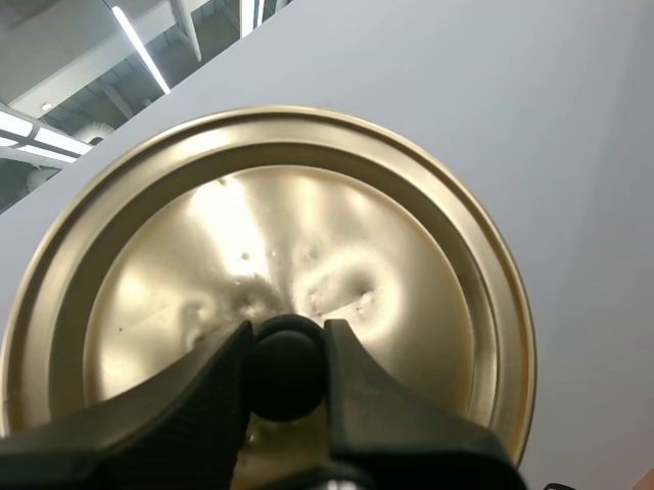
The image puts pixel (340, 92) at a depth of 41cm.
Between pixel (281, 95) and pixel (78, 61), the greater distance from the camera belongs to pixel (78, 61).
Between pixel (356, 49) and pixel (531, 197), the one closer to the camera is pixel (356, 49).
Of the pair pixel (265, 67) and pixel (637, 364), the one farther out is pixel (637, 364).
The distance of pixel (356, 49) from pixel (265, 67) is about 10cm.
